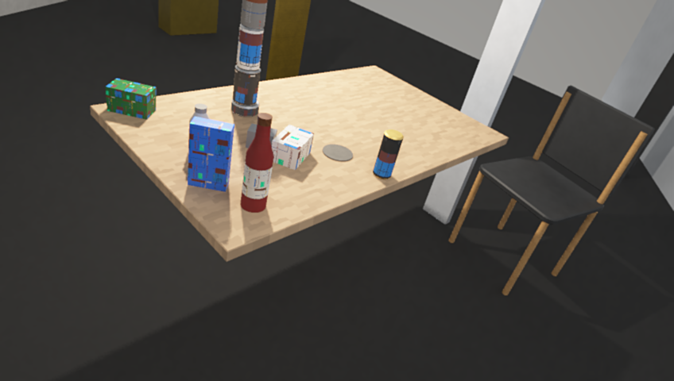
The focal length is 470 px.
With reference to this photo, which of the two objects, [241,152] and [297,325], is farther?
[297,325]

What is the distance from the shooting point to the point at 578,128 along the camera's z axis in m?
2.196

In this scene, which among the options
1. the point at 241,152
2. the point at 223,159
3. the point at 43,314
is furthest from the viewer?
the point at 43,314

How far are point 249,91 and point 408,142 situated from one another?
0.527 meters

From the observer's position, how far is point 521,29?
2.005 metres

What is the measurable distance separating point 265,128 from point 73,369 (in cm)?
109.7

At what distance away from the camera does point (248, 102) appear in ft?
4.688

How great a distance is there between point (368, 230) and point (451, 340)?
2.275ft

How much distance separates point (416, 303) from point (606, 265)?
1.240m

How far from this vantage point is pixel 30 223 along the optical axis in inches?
77.12

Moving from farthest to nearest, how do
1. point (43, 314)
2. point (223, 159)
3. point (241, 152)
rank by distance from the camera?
point (43, 314) > point (241, 152) > point (223, 159)

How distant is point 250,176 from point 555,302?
1.805 metres

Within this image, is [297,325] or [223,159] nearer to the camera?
[223,159]

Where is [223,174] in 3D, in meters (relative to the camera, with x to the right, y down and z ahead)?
(-0.261, -0.038, 1.094)

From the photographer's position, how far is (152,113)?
4.415 ft

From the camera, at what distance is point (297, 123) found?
1490 mm

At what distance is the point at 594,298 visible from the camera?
7.616 feet

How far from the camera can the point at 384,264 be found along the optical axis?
2.202 metres

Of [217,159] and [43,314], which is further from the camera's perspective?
[43,314]

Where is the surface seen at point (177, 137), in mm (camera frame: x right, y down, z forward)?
(-428, -142, 1275)

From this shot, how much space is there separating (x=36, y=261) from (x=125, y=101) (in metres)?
0.923

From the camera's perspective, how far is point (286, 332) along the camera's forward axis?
1776mm

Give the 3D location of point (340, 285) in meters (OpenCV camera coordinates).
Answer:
(0.015, 0.407, 2.035)
